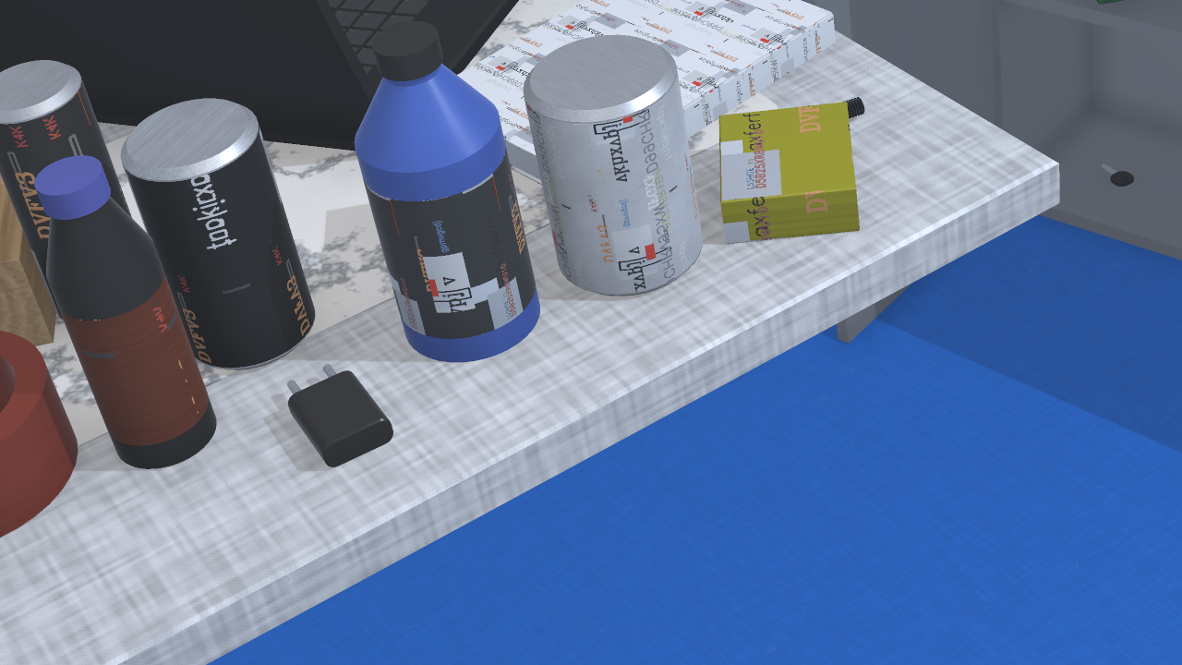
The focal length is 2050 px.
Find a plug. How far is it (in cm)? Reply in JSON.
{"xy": [339, 417], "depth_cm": 95.1}
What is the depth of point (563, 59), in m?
0.98
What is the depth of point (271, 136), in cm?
117.1
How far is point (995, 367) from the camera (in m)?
2.21
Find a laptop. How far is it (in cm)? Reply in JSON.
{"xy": [237, 54], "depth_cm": 111.0}
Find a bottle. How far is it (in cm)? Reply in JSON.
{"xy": [122, 320], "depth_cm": 91.1}
